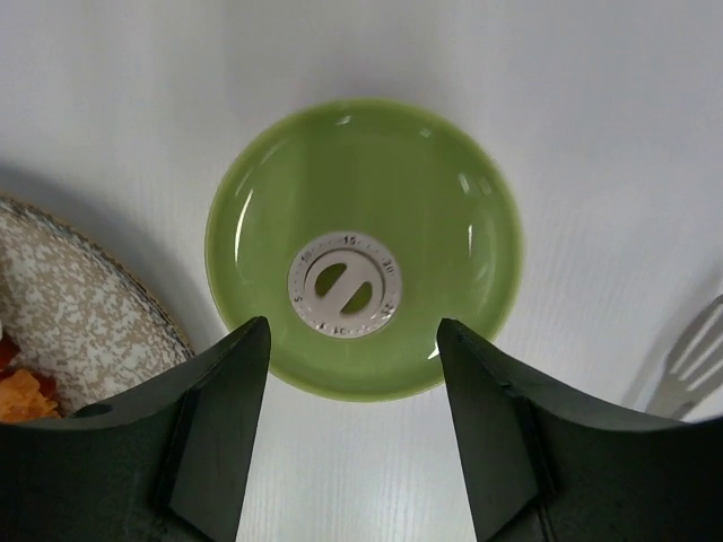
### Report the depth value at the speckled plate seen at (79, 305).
About 9.3 in.

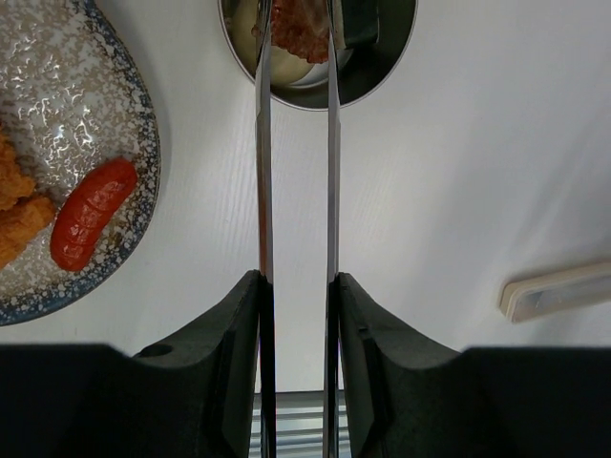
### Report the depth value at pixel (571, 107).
About 13.9 in.

